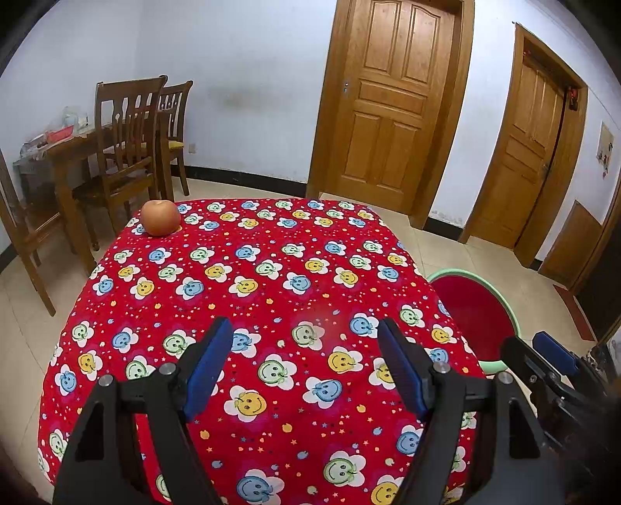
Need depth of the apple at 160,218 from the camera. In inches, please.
13.7 in

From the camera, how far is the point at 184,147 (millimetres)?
1831 mm

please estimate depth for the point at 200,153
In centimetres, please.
184.0 cm

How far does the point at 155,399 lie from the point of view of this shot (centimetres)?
5.2 cm

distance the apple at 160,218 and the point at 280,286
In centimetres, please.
24.4 cm

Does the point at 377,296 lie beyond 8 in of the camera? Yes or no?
yes

